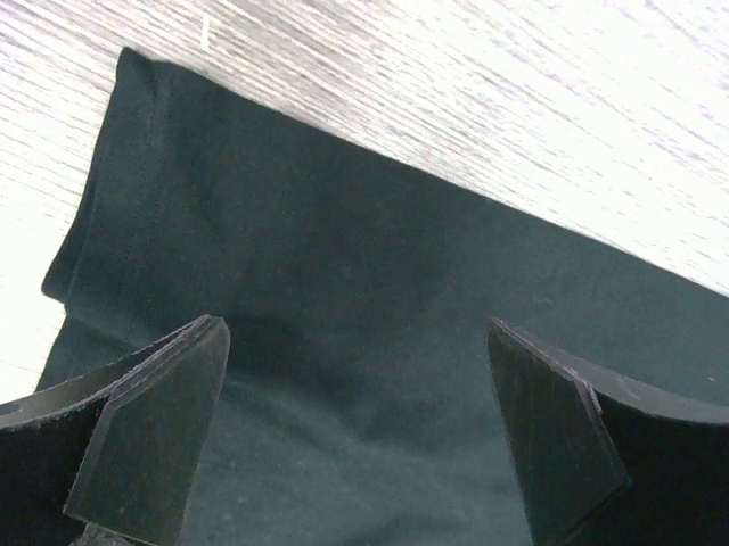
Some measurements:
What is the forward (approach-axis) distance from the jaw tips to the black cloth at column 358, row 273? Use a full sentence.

The approach-axis offset between the TCP and the black cloth at column 358, row 273 is 0.03 m.

